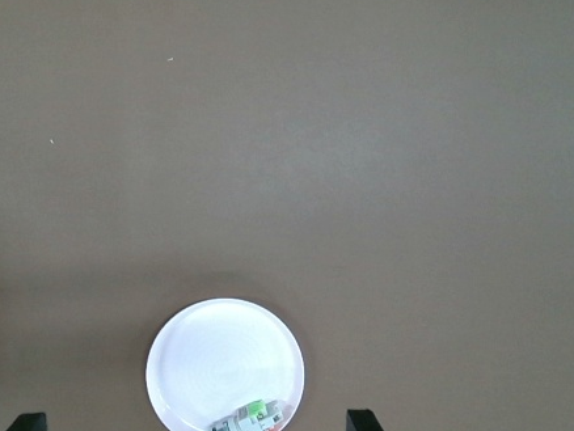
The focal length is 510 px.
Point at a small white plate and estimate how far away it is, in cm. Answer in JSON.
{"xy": [223, 355], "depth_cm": 60.2}
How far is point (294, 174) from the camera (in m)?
0.590
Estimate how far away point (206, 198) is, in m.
0.592
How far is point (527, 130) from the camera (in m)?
0.586
